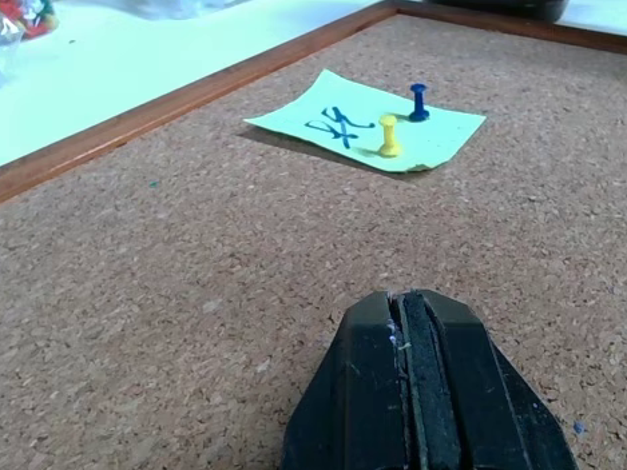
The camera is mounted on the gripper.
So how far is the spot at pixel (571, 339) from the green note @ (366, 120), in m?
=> 0.119 metres
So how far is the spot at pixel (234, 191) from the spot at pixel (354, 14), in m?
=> 0.189 metres
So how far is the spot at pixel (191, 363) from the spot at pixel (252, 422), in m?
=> 0.022 metres
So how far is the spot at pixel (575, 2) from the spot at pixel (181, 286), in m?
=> 0.343 metres
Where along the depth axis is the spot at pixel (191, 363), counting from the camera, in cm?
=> 11.9 centimetres
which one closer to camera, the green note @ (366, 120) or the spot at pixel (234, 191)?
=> the spot at pixel (234, 191)
